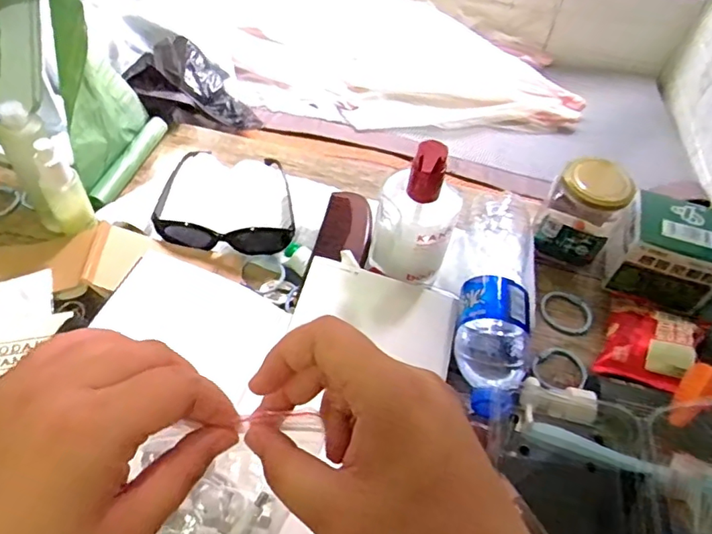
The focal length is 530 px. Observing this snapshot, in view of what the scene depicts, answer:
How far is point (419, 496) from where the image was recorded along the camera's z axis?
0.620 ft

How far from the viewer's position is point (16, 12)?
46.8 cm

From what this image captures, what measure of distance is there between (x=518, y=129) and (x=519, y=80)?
11.3cm

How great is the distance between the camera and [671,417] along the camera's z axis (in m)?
0.418

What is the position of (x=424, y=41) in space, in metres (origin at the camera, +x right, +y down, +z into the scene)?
(0.140, -0.468, 1.115)

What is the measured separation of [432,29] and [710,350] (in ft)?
2.777

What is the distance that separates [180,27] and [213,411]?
0.920 metres

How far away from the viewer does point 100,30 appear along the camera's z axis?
0.801 meters

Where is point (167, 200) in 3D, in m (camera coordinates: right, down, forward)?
(-0.197, -0.069, 0.544)

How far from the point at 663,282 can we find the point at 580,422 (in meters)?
0.175

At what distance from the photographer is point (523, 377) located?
46.2 cm

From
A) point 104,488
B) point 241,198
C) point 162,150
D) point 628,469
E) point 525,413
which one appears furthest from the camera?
point 162,150

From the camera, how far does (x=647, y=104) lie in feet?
3.259

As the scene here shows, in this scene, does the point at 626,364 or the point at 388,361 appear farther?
the point at 626,364

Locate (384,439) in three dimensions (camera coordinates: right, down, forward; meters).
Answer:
(0.010, 0.064, 0.197)

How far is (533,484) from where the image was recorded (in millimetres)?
446

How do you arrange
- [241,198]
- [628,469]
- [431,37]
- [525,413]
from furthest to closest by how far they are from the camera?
[431,37], [241,198], [525,413], [628,469]

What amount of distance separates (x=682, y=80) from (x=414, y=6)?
0.543 m

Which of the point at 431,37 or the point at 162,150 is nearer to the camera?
the point at 162,150

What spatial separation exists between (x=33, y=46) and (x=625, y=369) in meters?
0.614

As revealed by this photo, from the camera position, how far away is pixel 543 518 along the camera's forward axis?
43.0 cm

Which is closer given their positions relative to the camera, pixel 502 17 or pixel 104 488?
pixel 104 488

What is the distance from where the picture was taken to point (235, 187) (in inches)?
22.76
